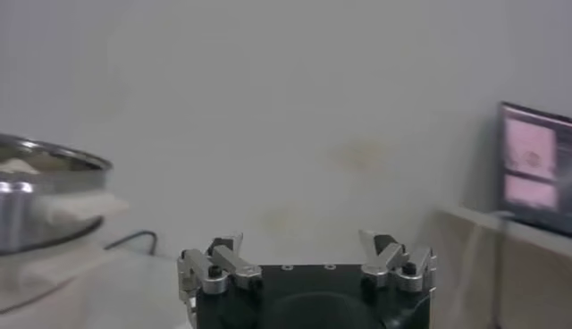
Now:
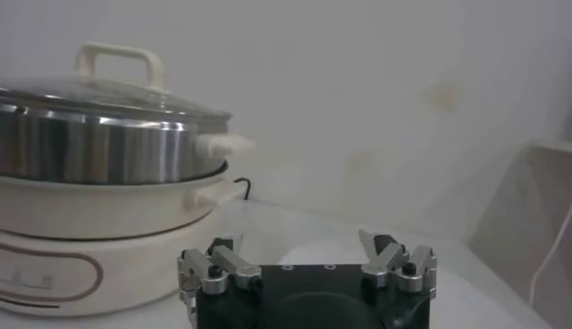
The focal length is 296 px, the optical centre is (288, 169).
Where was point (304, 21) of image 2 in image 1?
[227, 71]
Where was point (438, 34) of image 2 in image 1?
[354, 98]
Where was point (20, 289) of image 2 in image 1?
out of view
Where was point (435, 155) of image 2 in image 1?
[352, 213]
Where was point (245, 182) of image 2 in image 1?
[148, 236]
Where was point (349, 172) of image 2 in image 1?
[265, 227]
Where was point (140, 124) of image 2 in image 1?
out of view
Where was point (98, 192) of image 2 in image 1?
out of view
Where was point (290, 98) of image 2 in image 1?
[207, 147]
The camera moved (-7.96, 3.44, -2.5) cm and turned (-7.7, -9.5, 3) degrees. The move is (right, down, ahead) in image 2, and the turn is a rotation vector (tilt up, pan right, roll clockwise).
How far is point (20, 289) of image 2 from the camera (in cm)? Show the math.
Match in image 1: out of view, so can't triangulate
Depth ≈ 27.3 cm
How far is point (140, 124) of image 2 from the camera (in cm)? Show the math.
Match in image 1: out of view, so can't triangulate
Depth ≈ 27.3 cm
